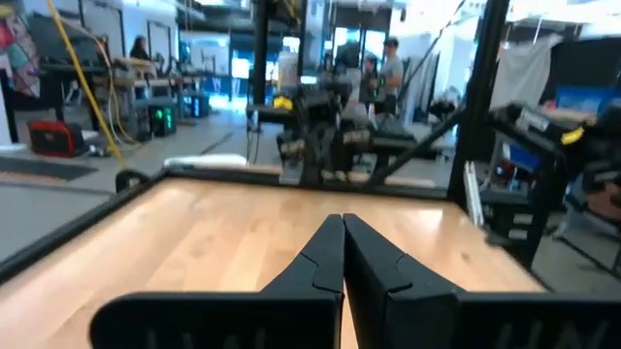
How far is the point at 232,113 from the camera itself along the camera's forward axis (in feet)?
18.312

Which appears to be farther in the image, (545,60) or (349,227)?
(545,60)

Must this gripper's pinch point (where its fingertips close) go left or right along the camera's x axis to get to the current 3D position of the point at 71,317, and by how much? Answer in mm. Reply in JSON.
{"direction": "left", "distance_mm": 274}

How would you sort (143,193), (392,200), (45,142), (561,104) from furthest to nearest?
(45,142) → (561,104) → (392,200) → (143,193)

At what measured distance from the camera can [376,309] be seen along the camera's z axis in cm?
6.6

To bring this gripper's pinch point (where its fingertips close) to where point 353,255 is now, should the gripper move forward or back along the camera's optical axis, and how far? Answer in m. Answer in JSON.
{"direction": "back", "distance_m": 0.027}

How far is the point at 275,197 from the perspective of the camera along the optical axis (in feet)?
2.402

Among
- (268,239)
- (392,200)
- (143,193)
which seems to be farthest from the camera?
(392,200)

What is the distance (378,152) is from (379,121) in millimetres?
277

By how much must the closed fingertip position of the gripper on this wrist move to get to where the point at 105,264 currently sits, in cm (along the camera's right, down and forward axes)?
(-30.2, 10.3, 32.8)

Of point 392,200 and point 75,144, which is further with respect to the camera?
point 75,144

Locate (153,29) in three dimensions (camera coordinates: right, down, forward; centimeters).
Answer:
(-249.6, -232.1, 488.2)

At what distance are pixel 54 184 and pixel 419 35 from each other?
178.68 inches

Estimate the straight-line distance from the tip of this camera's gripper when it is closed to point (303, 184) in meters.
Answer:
0.686

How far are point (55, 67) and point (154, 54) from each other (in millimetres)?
1423

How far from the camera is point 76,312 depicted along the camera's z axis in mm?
346

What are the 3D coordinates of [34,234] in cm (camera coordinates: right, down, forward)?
(-185.3, 37.8, 206.7)

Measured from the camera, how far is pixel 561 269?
214.5cm

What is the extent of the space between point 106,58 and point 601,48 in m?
5.248

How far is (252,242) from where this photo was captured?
20.66 inches

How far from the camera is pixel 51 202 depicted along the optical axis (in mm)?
2523

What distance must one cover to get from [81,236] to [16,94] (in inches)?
203.00

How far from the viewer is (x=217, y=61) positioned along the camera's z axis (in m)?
5.312

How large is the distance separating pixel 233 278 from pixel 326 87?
0.401 m

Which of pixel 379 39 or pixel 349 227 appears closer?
pixel 349 227

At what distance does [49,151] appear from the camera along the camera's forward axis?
3.589 metres

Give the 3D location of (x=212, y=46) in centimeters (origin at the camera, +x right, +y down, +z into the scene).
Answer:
(-167.7, -220.7, 524.7)
